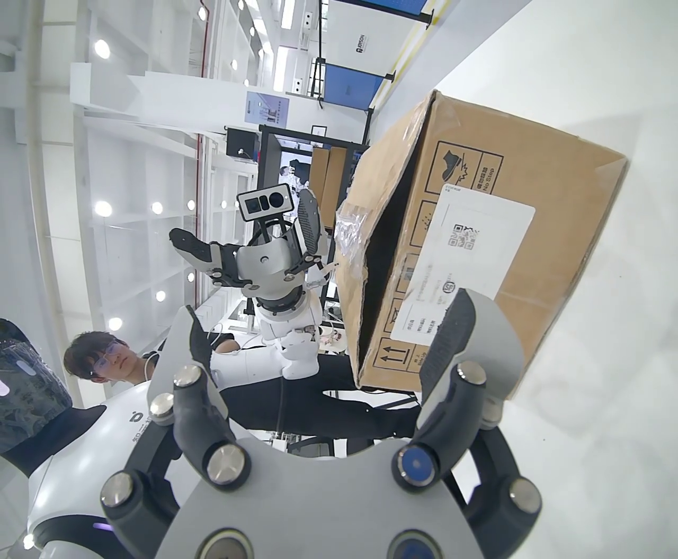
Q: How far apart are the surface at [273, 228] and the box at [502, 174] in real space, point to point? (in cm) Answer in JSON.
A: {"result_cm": 25.3}
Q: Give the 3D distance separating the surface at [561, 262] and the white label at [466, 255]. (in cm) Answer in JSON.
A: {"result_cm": 8.6}
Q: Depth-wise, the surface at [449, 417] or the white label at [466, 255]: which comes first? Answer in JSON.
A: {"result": "surface at [449, 417]"}
